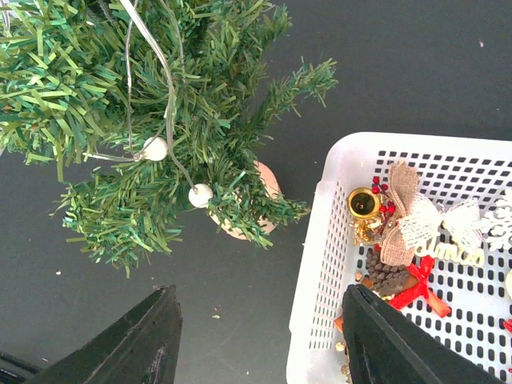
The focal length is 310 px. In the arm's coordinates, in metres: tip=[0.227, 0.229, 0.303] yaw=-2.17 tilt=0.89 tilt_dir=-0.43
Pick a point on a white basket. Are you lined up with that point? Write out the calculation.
White basket: at (316, 265)
Going straight down, the gripper lands at: (307, 320)
Offset right in the image: about 0.011 m
Offset up in the image: about 0.046 m
Image right, in the arm's axes = (cos(yaw), sin(yaw)) = (cos(-2.17), sin(-2.17)) = (-0.564, -0.826)
Image up, in the arm's axes = (-sin(yaw), cos(yaw)) = (0.826, -0.564)
Move = offset right * image right + offset up * image up = 0.011 * (-0.564, -0.826) + 0.046 * (0.826, -0.564) = (0.032, -0.035) m
Target = tip + move = (0.227, 0.229) + (0.032, -0.035) = (0.259, 0.194) m
Length of the move = sqrt(0.032^2 + (-0.035)^2) = 0.047 m
Lined up (within 0.02 m)? 0.047 >= 0.02, so no
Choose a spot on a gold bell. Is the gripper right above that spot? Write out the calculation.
Gold bell: at (362, 204)
Going straight down, the gripper lands at: (307, 320)
Offset right in the image: about 0.066 m
Offset up in the image: about 0.126 m
Image right, in the arm's axes = (cos(yaw), sin(yaw)) = (cos(-2.17), sin(-2.17)) = (-0.564, -0.826)
Image up, in the arm's axes = (-sin(yaw), cos(yaw)) = (0.826, -0.564)
Move = offset right * image right + offset up * image up = 0.066 * (-0.564, -0.826) + 0.126 * (0.826, -0.564) = (0.067, -0.126) m
Target = tip + move = (0.227, 0.229) + (0.067, -0.126) = (0.294, 0.103) m
Length of the move = sqrt(0.067^2 + (-0.126)^2) = 0.143 m
Lined up (within 0.02 m)? 0.143 >= 0.02, so no
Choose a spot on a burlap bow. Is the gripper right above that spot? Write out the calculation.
Burlap bow: at (400, 211)
Going straight down, the gripper lands at: (307, 320)
Offset right in the image: about 0.099 m
Offset up in the image: about 0.104 m
Image right, in the arm's axes = (cos(yaw), sin(yaw)) = (cos(-2.17), sin(-2.17)) = (-0.564, -0.826)
Image up, in the arm's axes = (-sin(yaw), cos(yaw)) = (0.826, -0.564)
Move = offset right * image right + offset up * image up = 0.099 * (-0.564, -0.826) + 0.104 * (0.826, -0.564) = (0.030, -0.140) m
Target = tip + move = (0.227, 0.229) + (0.030, -0.140) = (0.257, 0.089) m
Length of the move = sqrt(0.030^2 + (-0.140)^2) = 0.143 m
Lined up (within 0.02 m)? 0.143 >= 0.02, so no
